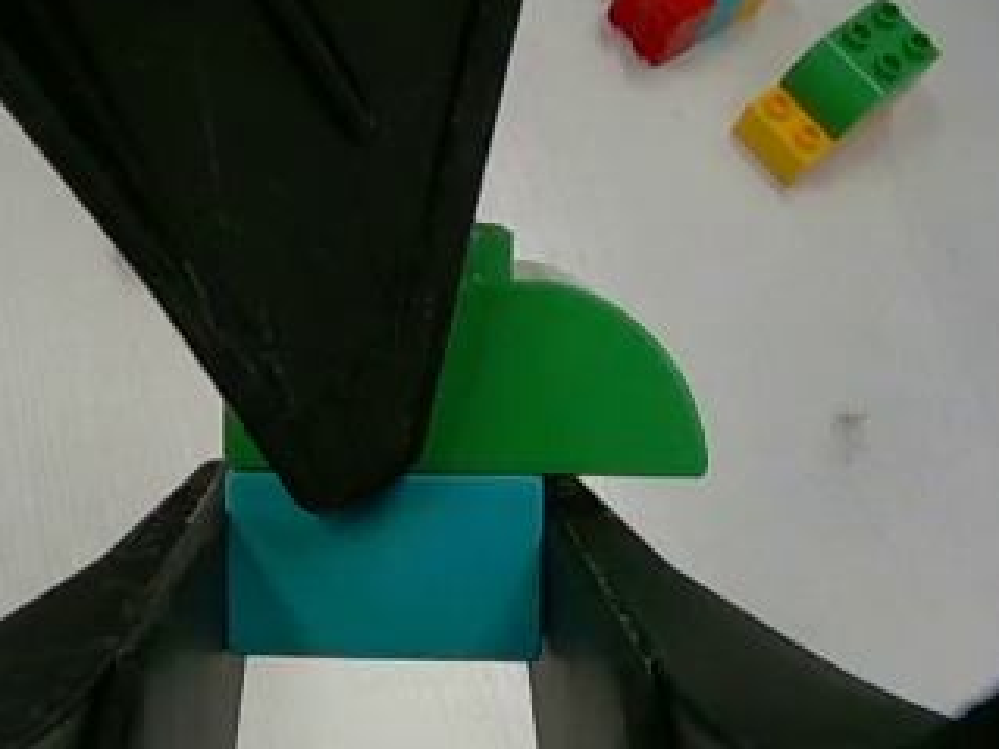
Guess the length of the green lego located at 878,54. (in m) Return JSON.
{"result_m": 0.050}

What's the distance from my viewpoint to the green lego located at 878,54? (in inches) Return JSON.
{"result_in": 17.7}

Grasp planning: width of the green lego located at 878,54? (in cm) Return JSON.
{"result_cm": 3.1}

